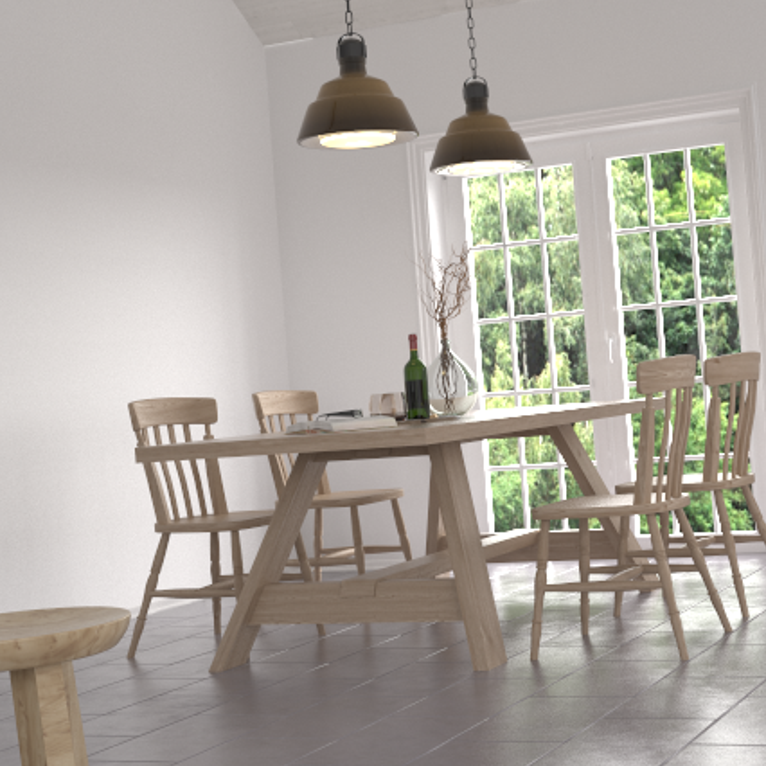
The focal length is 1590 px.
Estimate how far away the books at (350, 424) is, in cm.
504.6
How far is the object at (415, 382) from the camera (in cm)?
549.2
